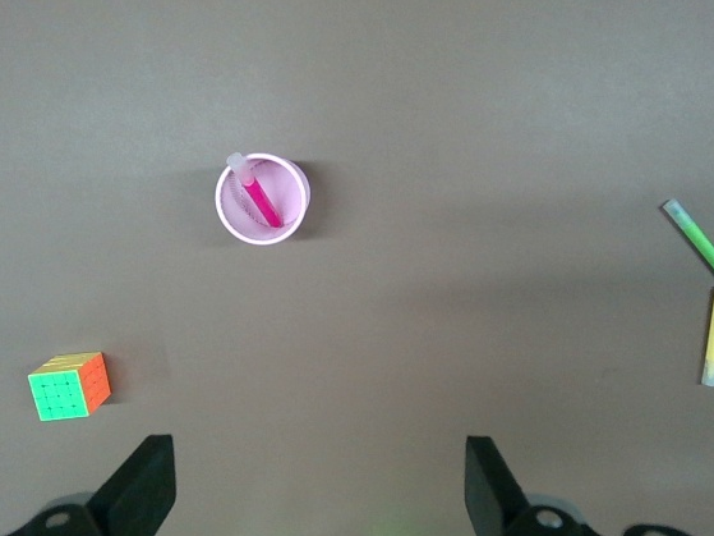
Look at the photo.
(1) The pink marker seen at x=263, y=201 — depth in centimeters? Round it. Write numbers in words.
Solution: fifty-three centimetres
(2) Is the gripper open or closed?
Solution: Open
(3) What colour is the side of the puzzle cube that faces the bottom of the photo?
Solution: Green
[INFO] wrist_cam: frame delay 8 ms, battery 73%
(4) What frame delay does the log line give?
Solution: 8 ms
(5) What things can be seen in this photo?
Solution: A pink cup with a pink marker in it, a puzzle cube, a green and a yellow stick-like object at the right edge, and two black gripper fingers over a grey surface.
